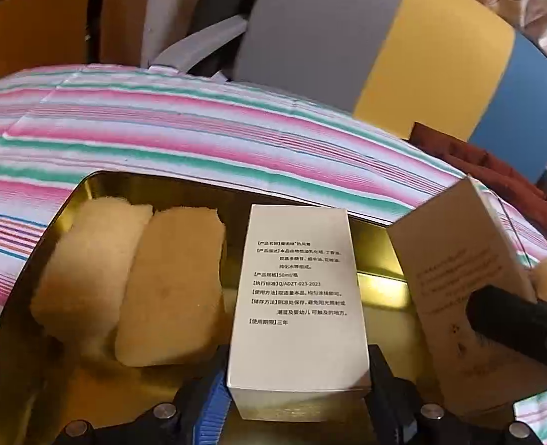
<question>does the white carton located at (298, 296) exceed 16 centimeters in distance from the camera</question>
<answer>no</answer>
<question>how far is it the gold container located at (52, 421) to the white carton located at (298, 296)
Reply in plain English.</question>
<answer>Roughly 15.0 centimeters in a straight line.</answer>
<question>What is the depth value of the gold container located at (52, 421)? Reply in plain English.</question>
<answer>Roughly 10.8 centimeters.</answer>
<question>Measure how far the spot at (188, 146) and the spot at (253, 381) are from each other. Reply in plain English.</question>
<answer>About 23.4 centimeters apart.</answer>
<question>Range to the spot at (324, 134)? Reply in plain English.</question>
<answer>Approximately 34.2 centimeters.</answer>
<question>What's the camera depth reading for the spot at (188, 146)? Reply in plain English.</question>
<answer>27.7 centimeters or so.</answer>
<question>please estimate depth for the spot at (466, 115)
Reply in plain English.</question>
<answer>Maybe 76.8 centimeters.</answer>
